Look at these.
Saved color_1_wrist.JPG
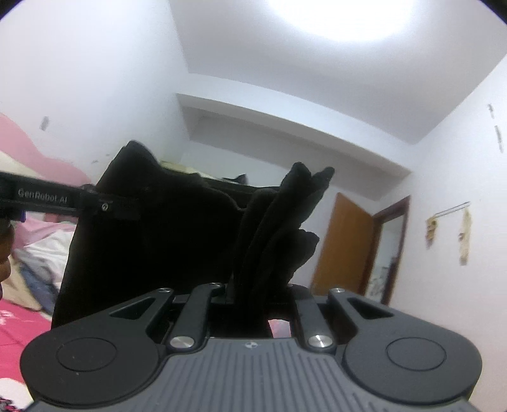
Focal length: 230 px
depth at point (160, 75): 6.2 ft
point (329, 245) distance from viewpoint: 7.8 ft
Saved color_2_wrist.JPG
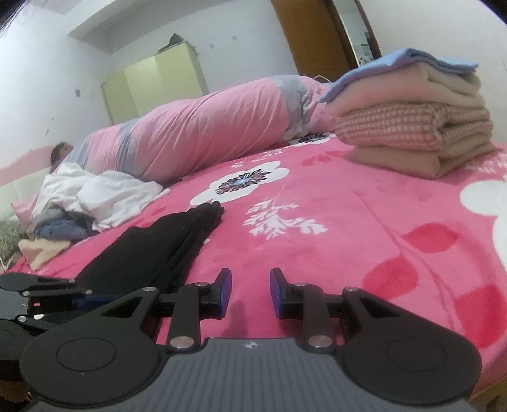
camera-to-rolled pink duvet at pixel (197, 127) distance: 2.5 ft
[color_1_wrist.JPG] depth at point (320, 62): 5.5 ft
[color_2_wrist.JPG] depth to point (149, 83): 6.5 ft
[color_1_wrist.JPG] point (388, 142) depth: 7.0 ft
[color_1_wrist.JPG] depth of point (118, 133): 5.5 ft
